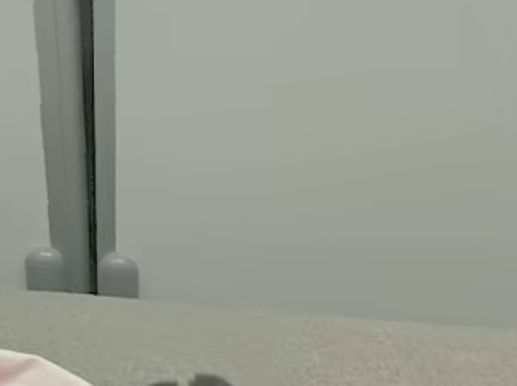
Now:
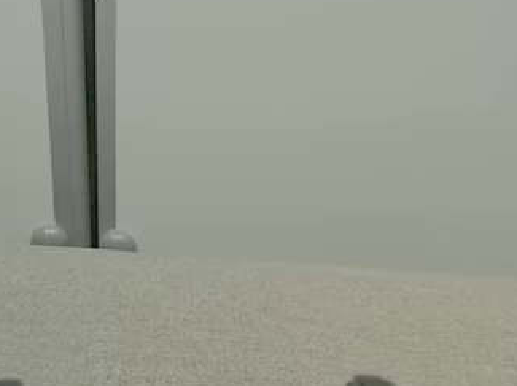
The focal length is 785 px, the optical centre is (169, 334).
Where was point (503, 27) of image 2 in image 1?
out of view
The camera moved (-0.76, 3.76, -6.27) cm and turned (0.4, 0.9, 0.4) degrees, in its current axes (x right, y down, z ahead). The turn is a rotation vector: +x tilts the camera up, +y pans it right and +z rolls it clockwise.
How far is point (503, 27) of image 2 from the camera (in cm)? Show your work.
Match in image 1: out of view, so can't triangulate
Depth by eye: about 69.4 cm
